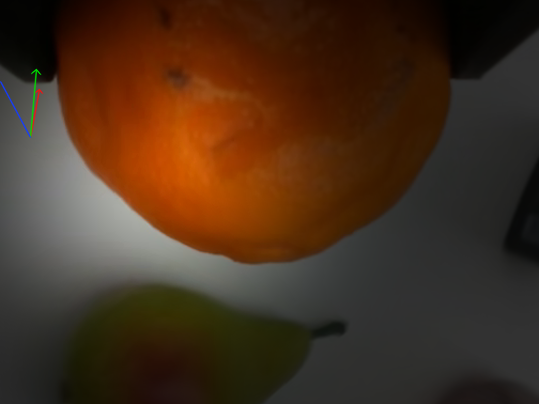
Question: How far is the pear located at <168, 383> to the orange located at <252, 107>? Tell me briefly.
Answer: Close to 0.14 m.

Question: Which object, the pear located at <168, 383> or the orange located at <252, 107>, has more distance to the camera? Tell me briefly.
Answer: The pear lies farther out.

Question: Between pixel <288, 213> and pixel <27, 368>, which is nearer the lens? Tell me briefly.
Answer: I'd say pixel <288, 213>.

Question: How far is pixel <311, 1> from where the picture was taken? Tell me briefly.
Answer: Estimated at 0.09 m.

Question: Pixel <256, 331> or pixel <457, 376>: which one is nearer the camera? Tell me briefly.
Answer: Looks like pixel <256, 331>.

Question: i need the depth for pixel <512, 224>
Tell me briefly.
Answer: That's 0.29 m.

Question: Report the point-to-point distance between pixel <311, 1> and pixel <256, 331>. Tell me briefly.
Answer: About 0.16 m apart.

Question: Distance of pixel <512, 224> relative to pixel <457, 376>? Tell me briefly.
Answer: Roughly 0.07 m.

